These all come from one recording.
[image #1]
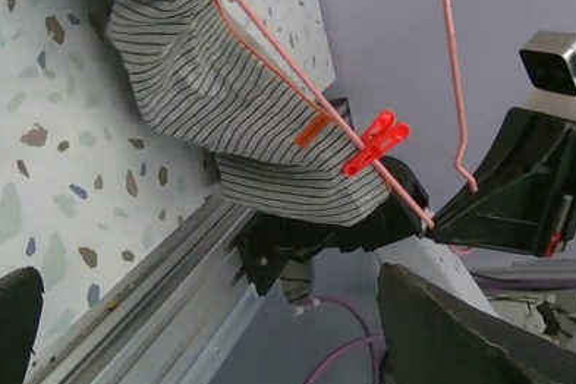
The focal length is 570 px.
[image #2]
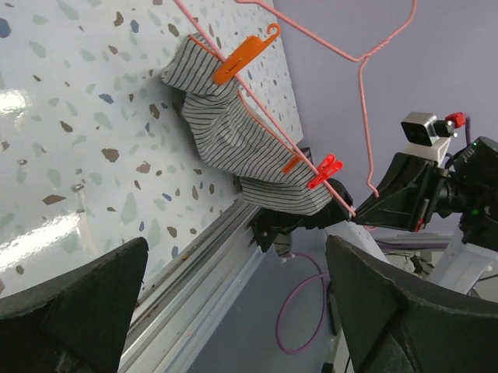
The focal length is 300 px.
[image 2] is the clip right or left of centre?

right

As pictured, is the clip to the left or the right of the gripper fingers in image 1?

right

